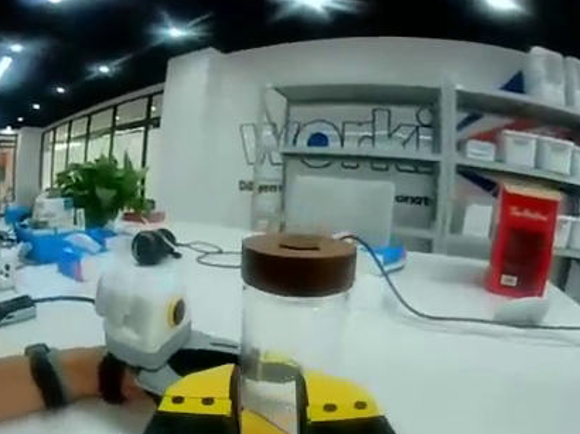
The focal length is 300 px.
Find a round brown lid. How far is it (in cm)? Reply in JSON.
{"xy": [296, 266], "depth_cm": 16.9}
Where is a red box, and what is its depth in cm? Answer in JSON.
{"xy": [528, 209], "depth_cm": 51.3}
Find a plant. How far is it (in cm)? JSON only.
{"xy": [103, 188], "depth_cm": 78.3}
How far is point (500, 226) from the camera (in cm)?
56.8
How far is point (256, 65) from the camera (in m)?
2.95
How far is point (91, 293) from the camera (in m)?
0.49
